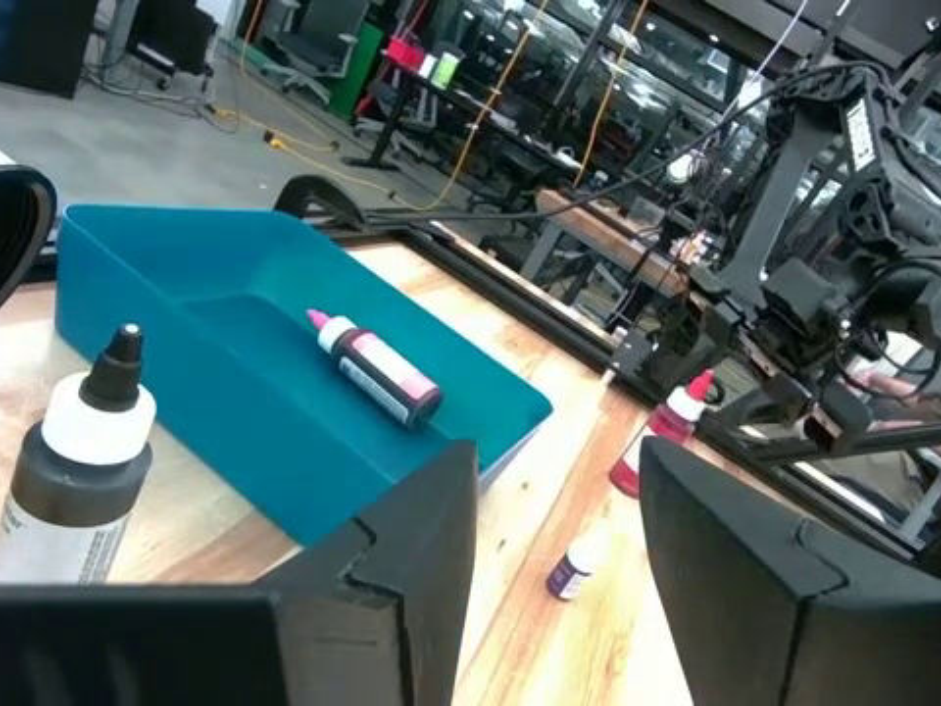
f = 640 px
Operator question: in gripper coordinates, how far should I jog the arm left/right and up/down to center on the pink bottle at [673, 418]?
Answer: Right 12.3 cm, then down 16.3 cm
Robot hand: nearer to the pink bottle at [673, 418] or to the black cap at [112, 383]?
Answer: The black cap
